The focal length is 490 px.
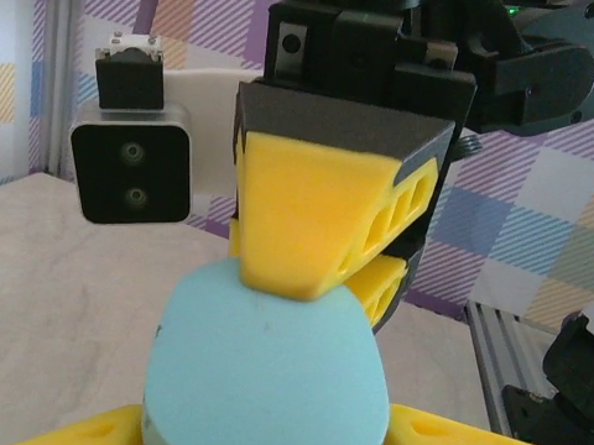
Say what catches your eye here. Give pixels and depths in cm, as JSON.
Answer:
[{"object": "case", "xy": [265, 396], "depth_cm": 7.2}]

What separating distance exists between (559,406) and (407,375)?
0.15m

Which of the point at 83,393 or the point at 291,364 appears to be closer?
the point at 291,364

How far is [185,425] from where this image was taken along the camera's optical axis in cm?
6.5

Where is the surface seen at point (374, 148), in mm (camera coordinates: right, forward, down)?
(17, 108, -16)

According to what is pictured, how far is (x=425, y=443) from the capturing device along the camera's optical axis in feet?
0.24

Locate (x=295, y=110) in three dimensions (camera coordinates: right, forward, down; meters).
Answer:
(-0.001, 0.122, -0.028)

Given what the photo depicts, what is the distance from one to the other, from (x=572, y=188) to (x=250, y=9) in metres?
0.52

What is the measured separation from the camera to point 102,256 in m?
0.59

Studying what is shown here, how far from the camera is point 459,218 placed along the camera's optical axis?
0.74 meters

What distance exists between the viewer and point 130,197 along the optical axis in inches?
6.96

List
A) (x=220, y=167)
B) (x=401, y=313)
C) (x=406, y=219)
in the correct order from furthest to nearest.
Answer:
(x=401, y=313) > (x=220, y=167) > (x=406, y=219)

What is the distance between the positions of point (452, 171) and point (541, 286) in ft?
0.73

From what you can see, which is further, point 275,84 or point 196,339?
point 275,84

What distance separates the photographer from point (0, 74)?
0.67 meters

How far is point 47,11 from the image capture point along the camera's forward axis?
72.5 cm

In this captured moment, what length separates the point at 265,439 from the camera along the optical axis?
0.215ft

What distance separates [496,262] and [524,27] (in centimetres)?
58.2
